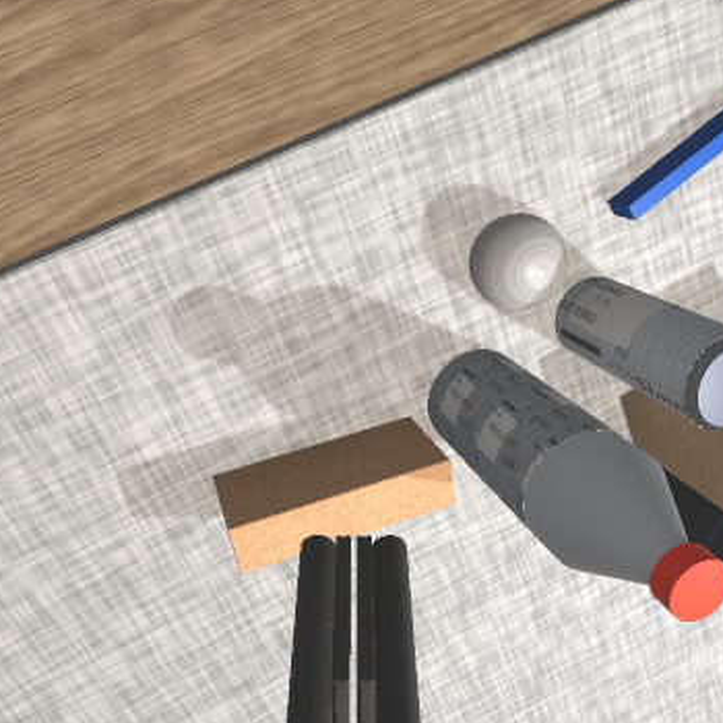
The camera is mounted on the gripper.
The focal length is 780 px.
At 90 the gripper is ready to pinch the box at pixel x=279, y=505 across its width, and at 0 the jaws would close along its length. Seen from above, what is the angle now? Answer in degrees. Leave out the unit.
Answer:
10
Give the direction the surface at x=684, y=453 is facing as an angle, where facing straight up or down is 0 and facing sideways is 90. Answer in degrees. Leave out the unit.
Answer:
90
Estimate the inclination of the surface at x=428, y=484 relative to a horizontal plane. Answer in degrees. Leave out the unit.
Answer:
0
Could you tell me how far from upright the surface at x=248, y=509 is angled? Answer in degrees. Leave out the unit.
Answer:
0
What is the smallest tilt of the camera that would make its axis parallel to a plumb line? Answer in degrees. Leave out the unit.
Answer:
26
